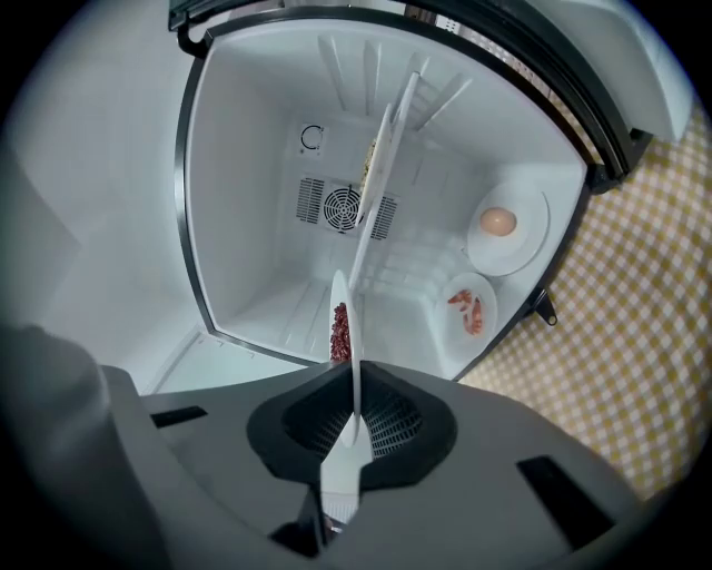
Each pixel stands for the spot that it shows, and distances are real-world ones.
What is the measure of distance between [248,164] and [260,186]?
4.9 cm

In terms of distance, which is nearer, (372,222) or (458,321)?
(372,222)

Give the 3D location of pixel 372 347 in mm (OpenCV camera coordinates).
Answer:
(25, 113, 275)

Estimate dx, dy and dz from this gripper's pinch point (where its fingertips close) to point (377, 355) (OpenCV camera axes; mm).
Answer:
(41, 69, 157)

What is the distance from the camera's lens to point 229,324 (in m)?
0.231

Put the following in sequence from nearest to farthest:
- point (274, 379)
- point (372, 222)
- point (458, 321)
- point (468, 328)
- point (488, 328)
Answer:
1. point (274, 379)
2. point (372, 222)
3. point (488, 328)
4. point (468, 328)
5. point (458, 321)

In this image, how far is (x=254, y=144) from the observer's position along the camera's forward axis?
0.568ft

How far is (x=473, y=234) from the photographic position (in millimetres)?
261

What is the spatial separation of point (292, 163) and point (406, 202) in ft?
0.770

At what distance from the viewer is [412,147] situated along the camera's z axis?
248mm

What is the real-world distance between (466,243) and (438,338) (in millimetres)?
197

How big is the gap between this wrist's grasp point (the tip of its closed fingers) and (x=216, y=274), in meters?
0.214

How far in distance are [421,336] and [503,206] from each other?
0.274 m

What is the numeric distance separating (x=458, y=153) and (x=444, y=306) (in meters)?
0.298

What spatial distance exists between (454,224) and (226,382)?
5.593ft

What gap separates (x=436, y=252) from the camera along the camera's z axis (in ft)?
1.140

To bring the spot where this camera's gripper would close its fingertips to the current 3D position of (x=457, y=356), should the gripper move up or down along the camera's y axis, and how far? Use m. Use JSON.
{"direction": "down", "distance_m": 0.077}

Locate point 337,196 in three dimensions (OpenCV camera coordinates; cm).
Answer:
(-3.8, -16.3, 30.0)

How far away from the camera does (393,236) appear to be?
1.120 feet

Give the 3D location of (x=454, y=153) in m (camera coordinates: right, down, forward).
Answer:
(0.179, -0.238, 0.240)

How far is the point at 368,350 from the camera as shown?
0.884 feet

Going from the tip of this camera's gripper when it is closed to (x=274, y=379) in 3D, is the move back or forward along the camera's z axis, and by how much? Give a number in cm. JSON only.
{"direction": "back", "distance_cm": 3.5}

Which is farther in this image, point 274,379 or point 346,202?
point 346,202

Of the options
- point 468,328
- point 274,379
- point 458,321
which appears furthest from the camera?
point 458,321

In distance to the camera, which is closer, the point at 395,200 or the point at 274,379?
the point at 274,379

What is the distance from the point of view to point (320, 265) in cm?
38.2

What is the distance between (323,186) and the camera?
295 mm
